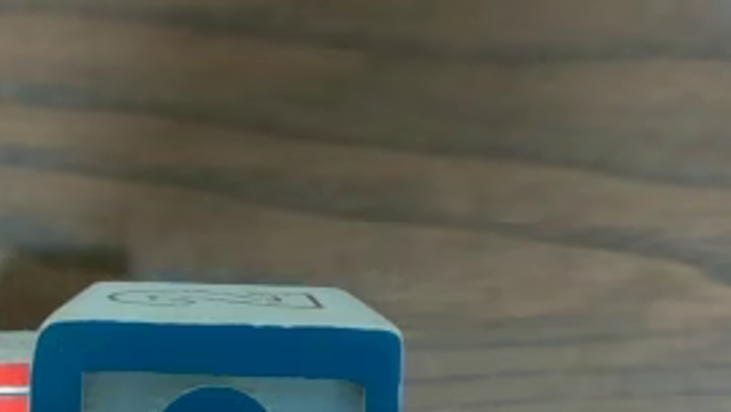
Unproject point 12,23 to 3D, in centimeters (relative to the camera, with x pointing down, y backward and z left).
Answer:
(-3.3, -15.1, 6.4)

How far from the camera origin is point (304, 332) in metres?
0.076

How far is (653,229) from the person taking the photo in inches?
7.37

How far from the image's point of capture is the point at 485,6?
177 millimetres

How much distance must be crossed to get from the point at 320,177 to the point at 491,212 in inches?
1.35

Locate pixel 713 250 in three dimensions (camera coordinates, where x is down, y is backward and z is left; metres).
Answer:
(0.009, -0.191, -0.068)

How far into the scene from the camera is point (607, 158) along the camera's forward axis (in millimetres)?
184

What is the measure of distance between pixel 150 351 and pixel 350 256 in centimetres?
9.7

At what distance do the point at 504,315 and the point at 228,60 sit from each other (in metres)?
0.072

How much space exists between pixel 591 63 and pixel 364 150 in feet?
0.161

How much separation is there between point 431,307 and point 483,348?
0.013 meters

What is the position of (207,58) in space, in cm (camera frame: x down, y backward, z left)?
(-2.8, -16.2, 3.0)

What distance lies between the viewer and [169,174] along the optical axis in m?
0.160

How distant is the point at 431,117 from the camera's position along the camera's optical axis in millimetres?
174

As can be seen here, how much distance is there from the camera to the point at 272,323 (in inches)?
2.97

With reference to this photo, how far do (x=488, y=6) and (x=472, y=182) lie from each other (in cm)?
3.4

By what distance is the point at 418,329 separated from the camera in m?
0.174

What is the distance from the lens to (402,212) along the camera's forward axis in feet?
0.566
